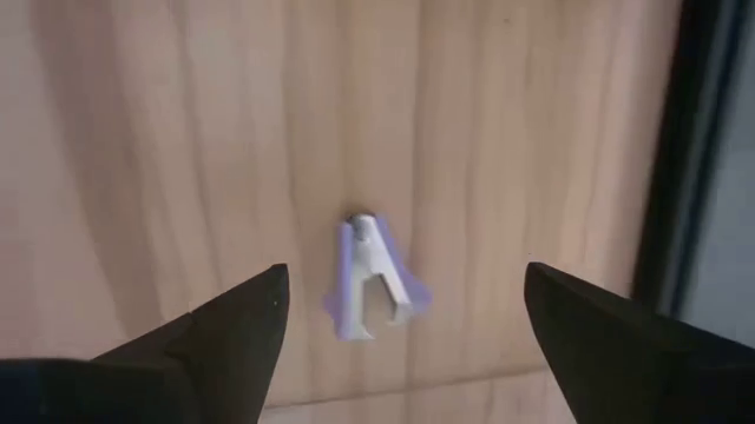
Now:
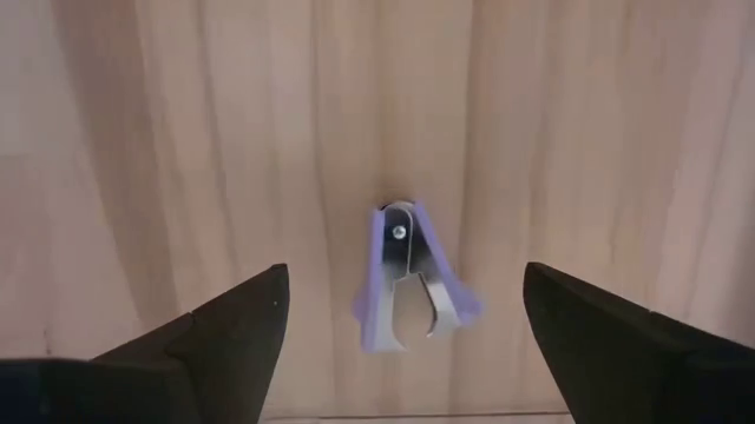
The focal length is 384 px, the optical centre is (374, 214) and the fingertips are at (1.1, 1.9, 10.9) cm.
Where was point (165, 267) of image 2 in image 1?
[148, 272]
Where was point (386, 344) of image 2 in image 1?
[357, 333]
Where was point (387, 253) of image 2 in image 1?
[355, 256]
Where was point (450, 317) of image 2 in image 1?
[406, 307]
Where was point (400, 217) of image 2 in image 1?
[365, 224]
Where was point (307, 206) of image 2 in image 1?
[282, 216]
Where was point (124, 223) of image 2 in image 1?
[104, 230]
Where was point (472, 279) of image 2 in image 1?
[422, 275]
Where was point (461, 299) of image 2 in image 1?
[415, 292]
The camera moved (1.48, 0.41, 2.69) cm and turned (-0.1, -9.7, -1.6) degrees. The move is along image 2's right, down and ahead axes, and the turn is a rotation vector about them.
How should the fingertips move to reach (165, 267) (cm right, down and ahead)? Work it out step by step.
Match in image 1: (148, 272)
Lens distortion: small
Without the rotation = (148, 272) rotated by (0.1, 9.7, 1.6) degrees = (227, 262)
Shift in x = 227 - 165 = 62 px
Pixels from centre = 227 - 374 = -147 px
Depth = (focal length · move right - pixels from centre · move ahead) / shift = (384 · 1.48 - (-147) · 2.69) / 62 = (568.32 - (-395.43)) / 62 = 963.75 / 62 = 15.5 cm
Right of the camera = (x - centre x) · depth / focal length = (165 - 374) · 15.5 / 384 = -8.4 cm
Down from the camera = (y - centre y) · depth / focal length = (267 - 214) · 15.5 / 384 = 2.1 cm
Offset = (right, down, depth) - fingertips = (-8.4, 2.1, 15.5) - (1.1, 1.9, 10.9) = (-9.5, 0.2, 4.6) cm
Between the fingers? no
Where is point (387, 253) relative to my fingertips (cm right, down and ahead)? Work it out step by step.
Match in image 1: (355, 256)
Lens distortion: small
Without the rotation = (355, 256) rotated by (0.1, 9.7, 1.6) degrees = (419, 256)
Shift in x = 419 - 387 = 32 px
Pixels from centre = 419 - 374 = 45 px
Depth = (focal length · move right - pixels from centre · move ahead) / shift = (384 · 1.48 - 45 · 2.69) / 32 = (568.32 - 121.05) / 32 = 447.27 / 32 = 14.0 cm
Right of the camera = (x - centre x) · depth / focal length = (387 - 374) · 14.0 / 384 = 0.5 cm
Down from the camera = (y - centre y) · depth / focal length = (253 - 214) · 14.0 / 384 = 1.4 cm
Offset = (right, down, depth) - fingertips = (0.5, 1.4, 14.0) - (1.1, 1.9, 10.9) = (-0.6, -0.5, 3.1) cm
Between the fingers? no
